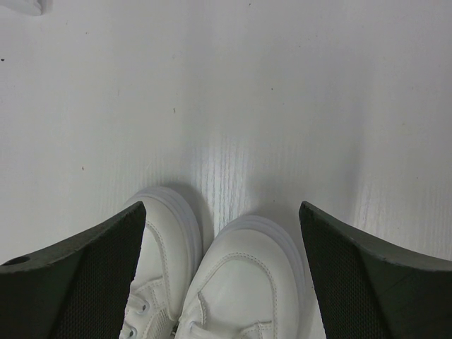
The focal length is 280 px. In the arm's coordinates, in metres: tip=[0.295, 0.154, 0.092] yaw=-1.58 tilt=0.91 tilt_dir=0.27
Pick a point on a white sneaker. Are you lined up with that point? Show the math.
White sneaker: pixel (245, 293)
Spot straight below the gripper: (255, 195)
Gap right in the picture ≈ 0.004 m
Gap up in the picture ≈ -0.061 m
Picture right, in the arm's axes = (cos(yaw), sin(yaw)) = (cos(-1.58), sin(-1.58)) = (-0.009, -1.000)
Picture up, in the arm's axes = (-sin(yaw), cos(yaw)) = (1.000, -0.009)
Move = gap right × picture right + gap up × picture up = 0.004 × (-0.009, -1.000) + (-0.061) × (1.000, -0.009) = (-0.061, -0.003) m
Target = tip + move = (0.295, 0.154) + (-0.061, -0.003) = (0.234, 0.151) m
Length of the move = √((-0.061)² + (-0.003)²) = 0.061 m
Lined up (within 0.02 m)? 0.061 ≥ 0.02, so no
